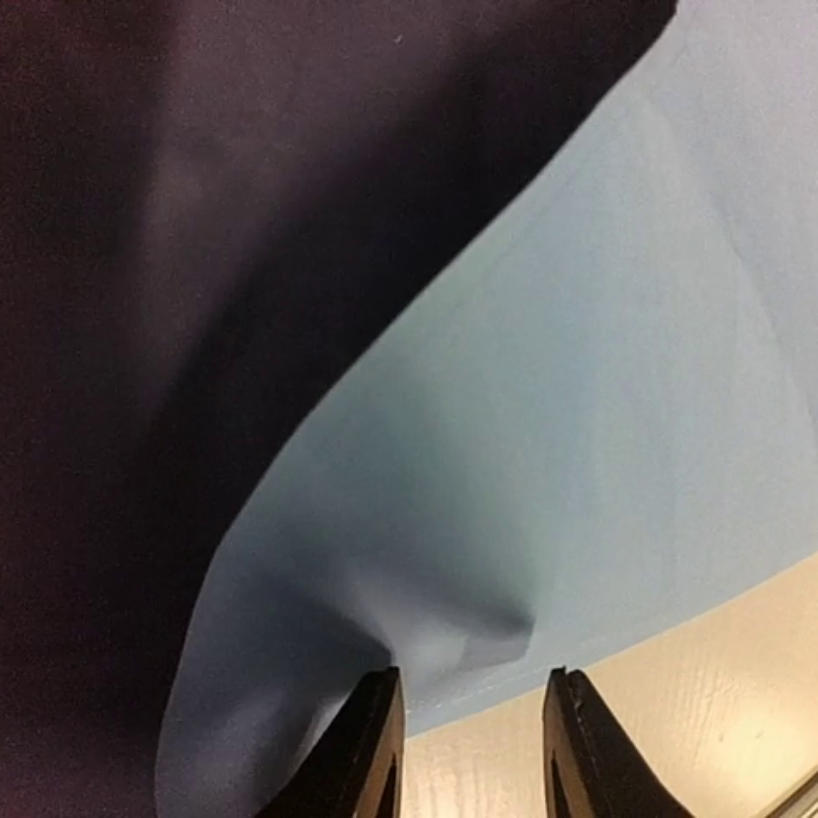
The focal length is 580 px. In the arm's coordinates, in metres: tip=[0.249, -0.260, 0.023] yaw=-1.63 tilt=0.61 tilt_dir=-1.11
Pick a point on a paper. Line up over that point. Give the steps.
Paper: at (709, 345)
Spot straight below the gripper: (428, 637)
Gap right in the picture ~ 0.077 m
Gap up in the picture ~ 0.057 m
Picture right, in the arm's axes = (cos(yaw), sin(yaw)) = (cos(-1.63), sin(-1.63)) = (-0.059, -0.998)
Picture up, in the arm's axes = (-sin(yaw), cos(yaw)) = (0.998, -0.059)
Move = gap right * picture right + gap up * picture up = 0.077 * (-0.059, -0.998) + 0.057 * (0.998, -0.059) = (0.052, -0.080) m
Goal = tip + move = (0.249, -0.260) + (0.052, -0.080) = (0.301, -0.340) m
Length of the move = sqrt(0.052**2 + (-0.080)**2) = 0.095 m
Lined up already (within 0.02 m)? 0.095 >= 0.02, so no
